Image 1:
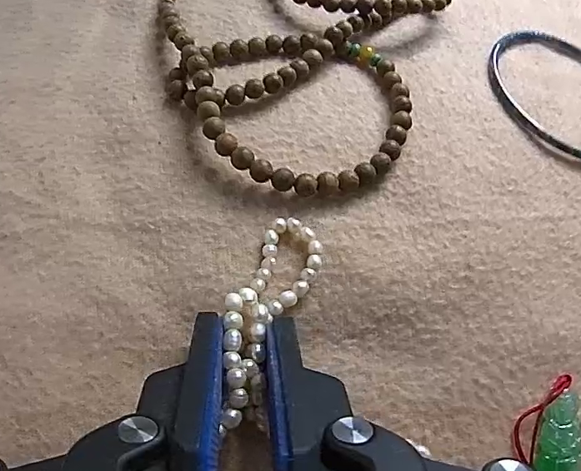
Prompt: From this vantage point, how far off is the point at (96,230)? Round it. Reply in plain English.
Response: Its depth is about 13 cm.

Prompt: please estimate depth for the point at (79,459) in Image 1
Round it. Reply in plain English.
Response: 7 cm, roughly.

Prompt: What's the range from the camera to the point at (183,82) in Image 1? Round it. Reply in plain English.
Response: About 16 cm from the camera.

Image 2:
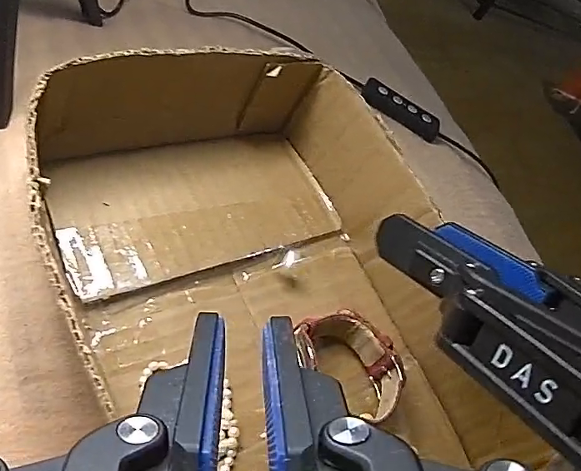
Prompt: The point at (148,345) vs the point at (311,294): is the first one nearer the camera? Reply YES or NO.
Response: YES

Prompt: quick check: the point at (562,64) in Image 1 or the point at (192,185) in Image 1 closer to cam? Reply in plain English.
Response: The point at (192,185) in Image 1 is nearer the lens.

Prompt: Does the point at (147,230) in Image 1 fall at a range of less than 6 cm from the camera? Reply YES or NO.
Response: NO

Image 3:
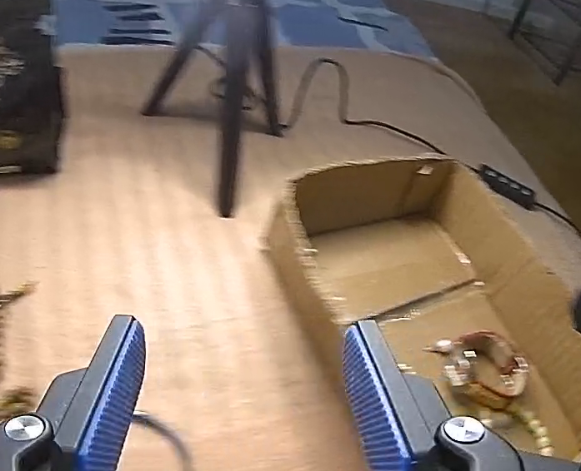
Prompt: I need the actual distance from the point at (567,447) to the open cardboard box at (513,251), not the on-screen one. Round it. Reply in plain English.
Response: About 15 cm, straight-line.

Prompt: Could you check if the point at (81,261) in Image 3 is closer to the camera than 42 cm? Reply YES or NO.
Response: YES

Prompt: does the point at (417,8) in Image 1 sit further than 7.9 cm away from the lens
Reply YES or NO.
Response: YES

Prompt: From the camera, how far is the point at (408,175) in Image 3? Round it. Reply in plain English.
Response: Close to 38 cm.

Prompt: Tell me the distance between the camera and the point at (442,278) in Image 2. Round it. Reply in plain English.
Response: The depth is 17 cm.

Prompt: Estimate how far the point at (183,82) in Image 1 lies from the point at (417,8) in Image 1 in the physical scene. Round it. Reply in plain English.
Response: Best guess: 10 cm.

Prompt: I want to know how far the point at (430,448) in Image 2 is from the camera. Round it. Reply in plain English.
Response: 24 cm or so.

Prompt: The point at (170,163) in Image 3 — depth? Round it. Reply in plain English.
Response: Somewhere near 40 cm.

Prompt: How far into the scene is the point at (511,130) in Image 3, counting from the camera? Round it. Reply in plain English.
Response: The camera is 131 cm from the point at (511,130) in Image 3.

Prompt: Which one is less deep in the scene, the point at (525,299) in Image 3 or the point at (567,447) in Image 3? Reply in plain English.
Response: The closer one is the point at (567,447) in Image 3.

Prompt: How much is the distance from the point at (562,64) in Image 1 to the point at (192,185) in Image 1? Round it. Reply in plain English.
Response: Around 16 cm, point to point.

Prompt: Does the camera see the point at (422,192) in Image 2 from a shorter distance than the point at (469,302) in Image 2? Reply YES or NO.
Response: NO

